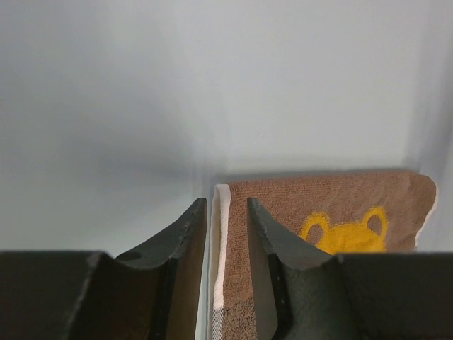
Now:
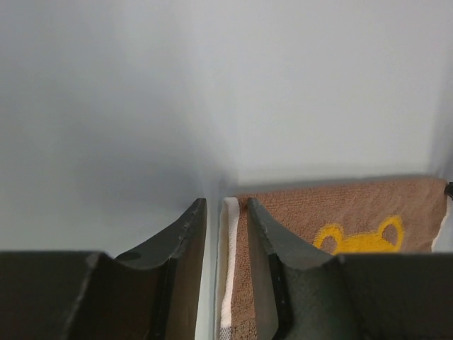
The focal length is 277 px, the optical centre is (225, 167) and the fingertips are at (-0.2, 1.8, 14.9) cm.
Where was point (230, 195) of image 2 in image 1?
[221, 182]
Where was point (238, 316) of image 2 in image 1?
[230, 298]
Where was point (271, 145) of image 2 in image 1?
[259, 137]
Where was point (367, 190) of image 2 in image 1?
[351, 181]
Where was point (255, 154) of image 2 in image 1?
[243, 145]
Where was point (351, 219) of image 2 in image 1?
[337, 208]
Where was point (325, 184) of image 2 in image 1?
[312, 174]
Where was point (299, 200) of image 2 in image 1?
[286, 187]
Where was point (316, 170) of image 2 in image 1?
[303, 161]
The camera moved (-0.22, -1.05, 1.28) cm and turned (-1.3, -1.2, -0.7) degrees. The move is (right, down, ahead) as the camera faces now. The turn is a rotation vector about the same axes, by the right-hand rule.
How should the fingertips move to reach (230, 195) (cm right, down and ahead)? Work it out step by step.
Same point in image 1: (221, 182)
Lens distortion: small
Without the rotation = (221, 182) rotated by (1.3, 1.2, 0.7) degrees = (227, 176)
Disparity in y = 176 - 195 = -19 px
Pixels from centre = 176 - 167 = 9 px
Depth = (focal length * move down - pixels from centre * move ahead) / disparity = (277 * (-1.05) - 9 * 1.28) / (-19) = (-290.85 - 11.52) / (-19) = -302.37 / (-19) = 15.9 cm
Right of the camera = (x - centre x) * depth / focal length = (230 - 225) * 15.9 / 277 = 0.3 cm
Down from the camera = (y - centre y) * depth / focal length = (195 - 167) * 15.9 / 277 = 1.6 cm
Offset = (right, down, depth) - fingertips = (0.3, 1.6, 15.9) - (-0.2, 1.8, 14.9) = (0.5, -0.2, 1.0) cm
Between the fingers? maybe
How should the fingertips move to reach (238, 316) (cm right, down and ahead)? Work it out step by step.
Same point in image 1: (230, 298)
Lens distortion: small
Without the rotation = (230, 298) rotated by (1.3, 1.2, 0.7) degrees = (234, 291)
Disparity in y = 291 - 316 = -25 px
Pixels from centre = 291 - 167 = 124 px
Depth = (focal length * move down - pixels from centre * move ahead) / disparity = (277 * (-1.05) - 124 * 1.28) / (-25) = (-290.85 - 158.72) / (-25) = -449.57 / (-25) = 18.0 cm
Right of the camera = (x - centre x) * depth / focal length = (238 - 225) * 18.0 / 277 = 0.8 cm
Down from the camera = (y - centre y) * depth / focal length = (316 - 167) * 18.0 / 277 = 9.7 cm
Offset = (right, down, depth) - fingertips = (0.8, 9.7, 18.0) - (-0.2, 1.8, 14.9) = (1.0, 7.9, 3.1) cm
Between the fingers? no
